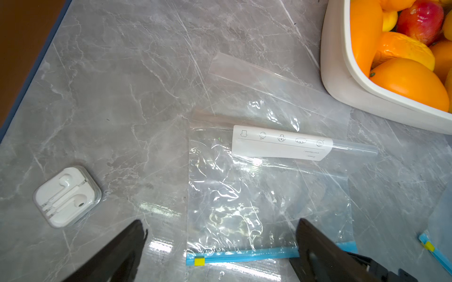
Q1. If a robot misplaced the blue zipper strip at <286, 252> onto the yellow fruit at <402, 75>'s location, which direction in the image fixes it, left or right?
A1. left

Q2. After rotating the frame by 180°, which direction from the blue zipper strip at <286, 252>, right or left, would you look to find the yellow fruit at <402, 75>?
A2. left

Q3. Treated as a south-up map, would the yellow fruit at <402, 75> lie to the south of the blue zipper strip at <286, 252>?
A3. yes

